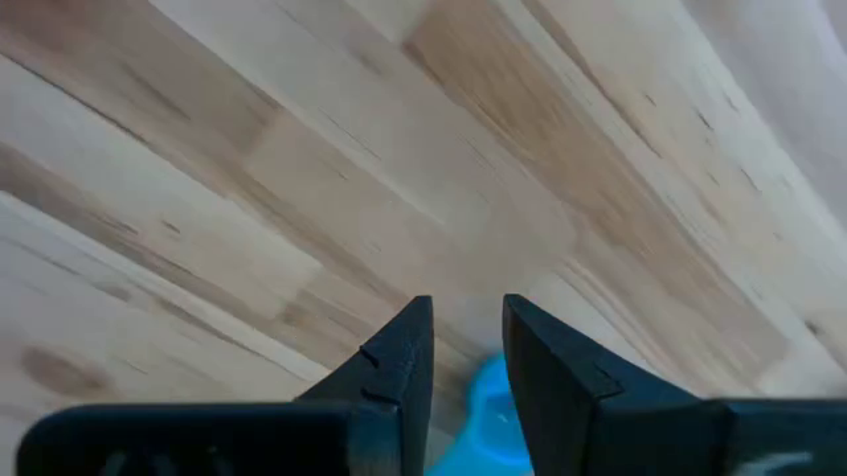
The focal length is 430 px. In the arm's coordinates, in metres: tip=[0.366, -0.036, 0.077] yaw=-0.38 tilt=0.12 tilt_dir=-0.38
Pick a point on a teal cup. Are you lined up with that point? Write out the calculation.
Teal cup: at (485, 410)
Spot straight below the gripper: (431, 214)
Offset right in the picture ≈ 0.024 m
Offset up in the picture ≈ -0.093 m
Picture right, in the arm's axes = (cos(yaw), sin(yaw)) = (cos(-0.38), sin(-0.38)) = (0.929, -0.371)
Picture up, in the arm's axes = (-sin(yaw), cos(yaw)) = (0.371, 0.929)
Move = offset right * picture right + offset up * picture up = 0.024 * (0.929, -0.371) + (-0.093) * (0.371, 0.929) = (-0.012, -0.095) m
Goal = tip + move = (0.366, -0.036) + (-0.012, -0.095) = (0.354, -0.131) m
Distance to move = sqrt((-0.012)^2 + (-0.095)^2) = 0.096 m
Lined up (within 0.02 m)? 0.096 >= 0.02, so no
